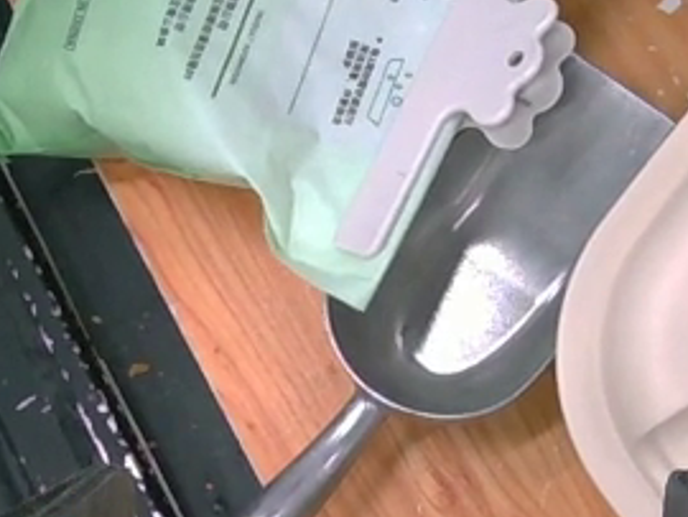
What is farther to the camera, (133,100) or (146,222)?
(146,222)

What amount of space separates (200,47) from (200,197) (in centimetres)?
7.4

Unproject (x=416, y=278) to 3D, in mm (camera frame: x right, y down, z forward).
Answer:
(27, 8, 364)

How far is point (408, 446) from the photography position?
1.173ft

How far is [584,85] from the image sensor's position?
349mm

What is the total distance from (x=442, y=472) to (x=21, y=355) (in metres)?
0.172

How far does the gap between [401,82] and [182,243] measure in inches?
4.47

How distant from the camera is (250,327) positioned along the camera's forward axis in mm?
382

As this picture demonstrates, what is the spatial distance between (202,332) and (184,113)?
8.7 cm

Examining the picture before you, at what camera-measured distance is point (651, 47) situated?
0.377m

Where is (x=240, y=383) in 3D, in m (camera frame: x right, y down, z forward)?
(-0.038, 0.047, 0.377)

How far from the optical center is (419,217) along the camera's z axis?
361mm

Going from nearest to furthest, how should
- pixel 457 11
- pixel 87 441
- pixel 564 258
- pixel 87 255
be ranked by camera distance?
pixel 457 11 → pixel 564 258 → pixel 87 441 → pixel 87 255

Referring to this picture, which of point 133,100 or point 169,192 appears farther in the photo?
point 169,192

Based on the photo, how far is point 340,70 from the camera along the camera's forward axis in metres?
0.346

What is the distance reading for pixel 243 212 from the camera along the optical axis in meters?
0.394

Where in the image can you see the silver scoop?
(482, 309)

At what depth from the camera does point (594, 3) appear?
38.6 centimetres
